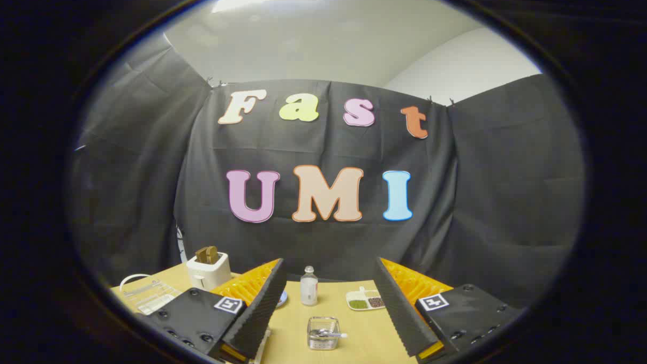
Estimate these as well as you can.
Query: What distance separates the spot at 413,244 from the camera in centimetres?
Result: around 82.6 cm
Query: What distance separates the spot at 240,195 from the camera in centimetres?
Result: around 88.4 cm
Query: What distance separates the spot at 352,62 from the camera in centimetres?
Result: around 226.4 cm
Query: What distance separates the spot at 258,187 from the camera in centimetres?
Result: around 89.7 cm
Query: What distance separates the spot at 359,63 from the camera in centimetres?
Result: around 226.9 cm
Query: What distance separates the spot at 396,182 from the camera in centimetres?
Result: around 91.7 cm
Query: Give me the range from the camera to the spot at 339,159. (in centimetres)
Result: around 94.9 cm
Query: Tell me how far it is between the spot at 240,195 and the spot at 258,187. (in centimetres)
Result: around 11.7 cm
